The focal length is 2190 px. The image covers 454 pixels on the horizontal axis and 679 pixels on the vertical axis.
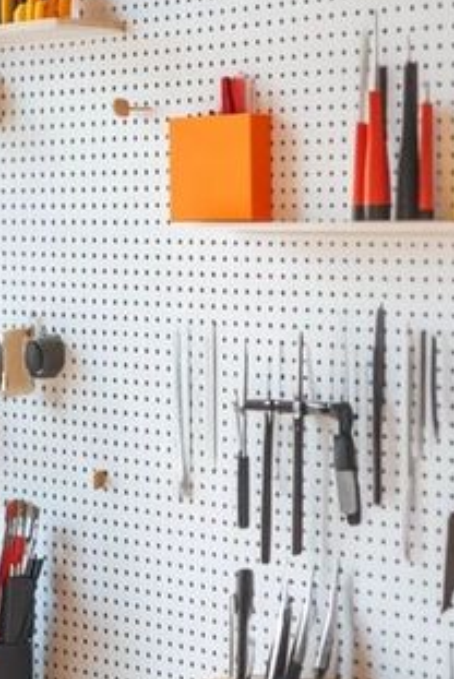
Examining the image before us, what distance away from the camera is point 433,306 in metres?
2.05

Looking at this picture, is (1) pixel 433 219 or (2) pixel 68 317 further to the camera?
(2) pixel 68 317

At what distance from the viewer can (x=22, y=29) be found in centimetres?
242

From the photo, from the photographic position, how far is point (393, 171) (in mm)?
2071

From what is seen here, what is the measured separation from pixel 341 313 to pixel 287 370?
100 millimetres

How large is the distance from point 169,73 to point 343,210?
0.31 meters

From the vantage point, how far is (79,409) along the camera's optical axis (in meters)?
2.49

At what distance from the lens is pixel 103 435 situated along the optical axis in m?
2.45

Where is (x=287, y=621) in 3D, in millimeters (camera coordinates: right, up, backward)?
(58, -273, -2110)

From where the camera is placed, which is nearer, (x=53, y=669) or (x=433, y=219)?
(x=433, y=219)

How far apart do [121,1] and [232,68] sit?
208 millimetres

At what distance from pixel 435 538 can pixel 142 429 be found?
1.47 ft

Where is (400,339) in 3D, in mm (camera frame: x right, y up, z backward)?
(165, 0, -2090)

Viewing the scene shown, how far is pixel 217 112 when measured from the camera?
2.27 m

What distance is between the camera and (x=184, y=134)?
7.36 feet

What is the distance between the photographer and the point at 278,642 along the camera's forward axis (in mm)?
2192

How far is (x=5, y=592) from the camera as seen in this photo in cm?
246

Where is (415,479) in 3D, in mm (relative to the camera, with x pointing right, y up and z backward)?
(179, -132, -2071)

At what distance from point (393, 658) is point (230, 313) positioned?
1.35 ft

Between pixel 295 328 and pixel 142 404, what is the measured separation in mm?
263
